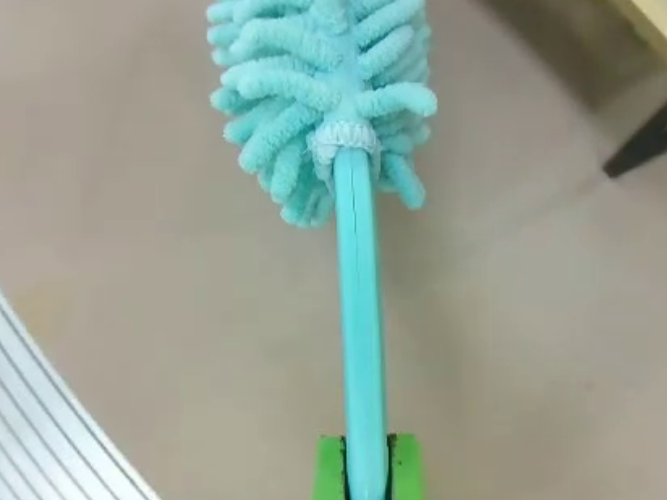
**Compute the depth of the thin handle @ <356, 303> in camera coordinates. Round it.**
I'd estimate 0.13 m.

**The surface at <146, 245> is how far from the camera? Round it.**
I'd say 0.40 m.

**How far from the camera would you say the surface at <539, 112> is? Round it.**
Its depth is about 0.37 m.

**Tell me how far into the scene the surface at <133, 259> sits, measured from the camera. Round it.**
Estimated at 0.40 m.

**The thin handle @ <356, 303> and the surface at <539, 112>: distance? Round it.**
Close to 0.29 m.

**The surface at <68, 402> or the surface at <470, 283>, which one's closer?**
The nearer one is the surface at <470, 283>.

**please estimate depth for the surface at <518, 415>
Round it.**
Somewhere near 0.37 m.

